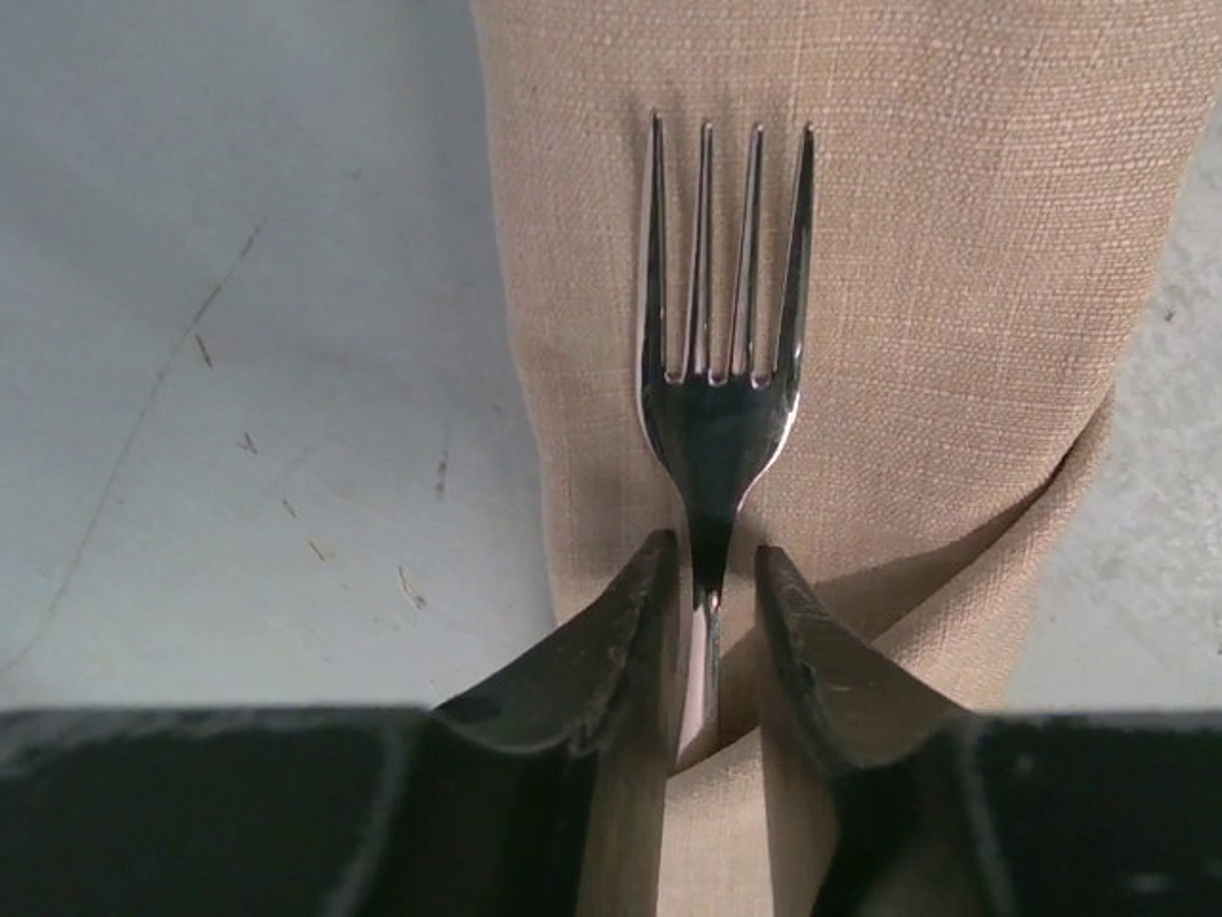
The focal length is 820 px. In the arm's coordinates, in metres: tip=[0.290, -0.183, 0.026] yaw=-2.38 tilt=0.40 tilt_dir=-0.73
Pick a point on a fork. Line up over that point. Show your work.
Fork: pixel (715, 405)
Where the gripper would land: (713, 559)
Offset right in the picture ≈ 0.000 m
Offset up in the picture ≈ 0.033 m
Picture right, in the arm's axes = (cos(yaw), sin(yaw)) = (cos(-2.38), sin(-2.38)) = (-0.724, -0.690)
Picture up, in the arm's axes = (-sin(yaw), cos(yaw)) = (0.690, -0.724)
Move = offset right × picture right + offset up × picture up = 0.000 × (-0.724, -0.690) + 0.033 × (0.690, -0.724) = (0.023, -0.024) m
New position = tip + move = (0.290, -0.183) + (0.023, -0.024) = (0.313, -0.207) m
Length of the move = √(0.023² + (-0.024)²) = 0.033 m
Lined up before the move (within 0.02 m)? 0.033 ≥ 0.02, so no
